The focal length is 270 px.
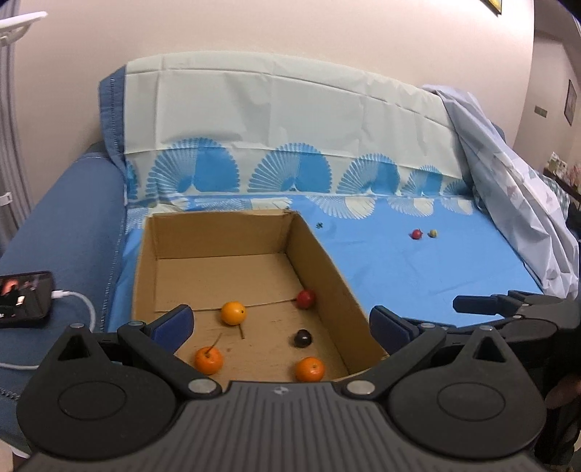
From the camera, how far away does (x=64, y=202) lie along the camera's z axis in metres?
0.387

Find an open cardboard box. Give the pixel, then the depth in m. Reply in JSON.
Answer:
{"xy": [327, 261], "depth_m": 0.423}

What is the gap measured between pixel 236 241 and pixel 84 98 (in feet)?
2.402

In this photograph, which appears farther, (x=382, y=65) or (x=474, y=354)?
(x=382, y=65)

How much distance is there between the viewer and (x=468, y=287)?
1.951ft

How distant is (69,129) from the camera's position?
639 mm

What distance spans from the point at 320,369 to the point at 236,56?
75.4 centimetres

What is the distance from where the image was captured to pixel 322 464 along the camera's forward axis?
3.6 centimetres

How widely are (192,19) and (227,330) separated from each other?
0.861 metres

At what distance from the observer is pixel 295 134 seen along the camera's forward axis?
755 millimetres

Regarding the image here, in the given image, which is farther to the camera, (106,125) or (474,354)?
(106,125)

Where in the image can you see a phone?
[24,300]

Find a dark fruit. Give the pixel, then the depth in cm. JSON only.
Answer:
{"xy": [302, 338], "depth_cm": 38.6}

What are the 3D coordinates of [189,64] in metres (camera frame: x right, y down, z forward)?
(-0.249, -0.471, 0.569)

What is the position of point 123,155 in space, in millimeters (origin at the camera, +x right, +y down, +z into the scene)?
(-428, -232, 603)

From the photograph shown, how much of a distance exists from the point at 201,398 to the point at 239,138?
73.0 cm

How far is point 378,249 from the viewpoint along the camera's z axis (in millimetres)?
682

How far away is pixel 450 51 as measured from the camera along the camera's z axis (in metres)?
0.876

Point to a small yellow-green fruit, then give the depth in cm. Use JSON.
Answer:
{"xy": [432, 233], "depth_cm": 77.4}

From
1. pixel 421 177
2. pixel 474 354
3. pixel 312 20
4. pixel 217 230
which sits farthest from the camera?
pixel 421 177

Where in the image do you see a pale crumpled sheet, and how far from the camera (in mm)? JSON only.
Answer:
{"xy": [508, 182], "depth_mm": 828}

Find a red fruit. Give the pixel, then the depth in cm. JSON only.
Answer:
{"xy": [306, 298], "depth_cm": 45.2}

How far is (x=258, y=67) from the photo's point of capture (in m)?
0.634
